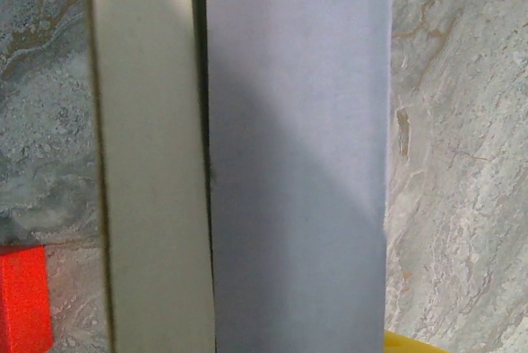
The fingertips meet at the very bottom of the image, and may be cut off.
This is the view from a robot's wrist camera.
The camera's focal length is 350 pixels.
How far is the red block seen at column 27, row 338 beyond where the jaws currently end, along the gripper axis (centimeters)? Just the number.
6.6
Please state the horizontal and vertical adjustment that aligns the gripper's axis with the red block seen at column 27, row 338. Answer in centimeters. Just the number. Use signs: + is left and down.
+14.0, +6.5
